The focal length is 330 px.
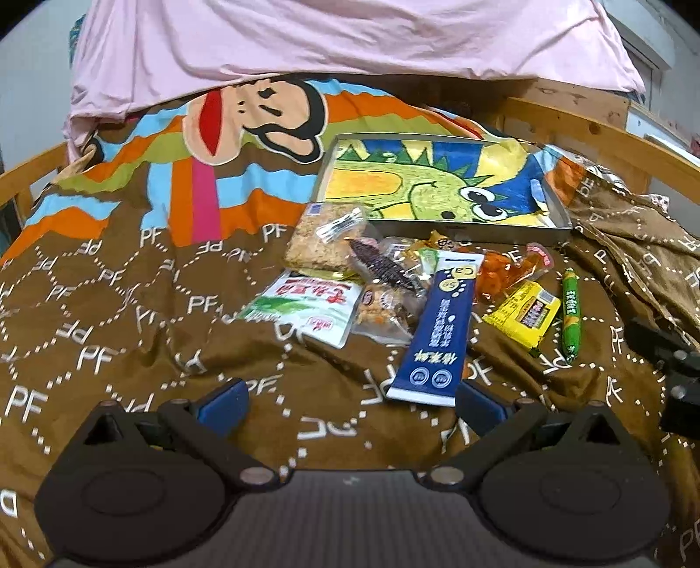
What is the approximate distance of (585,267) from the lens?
315 millimetres

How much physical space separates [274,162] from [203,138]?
0.523 ft

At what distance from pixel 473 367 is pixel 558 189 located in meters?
0.395

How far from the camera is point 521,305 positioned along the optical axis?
27.2 centimetres

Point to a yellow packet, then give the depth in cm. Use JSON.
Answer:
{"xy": [525, 316], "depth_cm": 26.0}

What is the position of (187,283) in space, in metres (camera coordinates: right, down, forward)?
(-0.180, -0.022, 0.320)

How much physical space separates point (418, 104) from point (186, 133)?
586mm

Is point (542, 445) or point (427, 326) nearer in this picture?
point (542, 445)

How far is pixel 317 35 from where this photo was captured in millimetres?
541

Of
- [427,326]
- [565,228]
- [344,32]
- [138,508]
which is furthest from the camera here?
[344,32]

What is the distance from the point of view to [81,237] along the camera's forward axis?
31.4 centimetres

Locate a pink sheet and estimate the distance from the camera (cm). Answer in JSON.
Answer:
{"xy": [350, 39], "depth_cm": 54.4}

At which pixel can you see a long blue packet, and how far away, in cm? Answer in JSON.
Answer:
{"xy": [442, 326], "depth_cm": 23.2}

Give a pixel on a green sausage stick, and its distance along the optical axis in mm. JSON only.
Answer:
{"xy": [570, 315], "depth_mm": 248}

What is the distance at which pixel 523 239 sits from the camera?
1.211 feet

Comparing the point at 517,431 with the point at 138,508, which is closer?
the point at 138,508

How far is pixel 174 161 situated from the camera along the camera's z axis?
1.481ft

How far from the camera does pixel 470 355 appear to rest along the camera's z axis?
0.243 m

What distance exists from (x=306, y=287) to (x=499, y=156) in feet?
1.471

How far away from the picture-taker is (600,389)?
0.190 m

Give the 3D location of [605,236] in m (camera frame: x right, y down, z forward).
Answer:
(0.327, -0.087, 0.318)

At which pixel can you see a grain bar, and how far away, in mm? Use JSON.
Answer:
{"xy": [321, 243], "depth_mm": 337}

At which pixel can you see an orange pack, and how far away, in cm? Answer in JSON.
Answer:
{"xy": [502, 272], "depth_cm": 30.1}
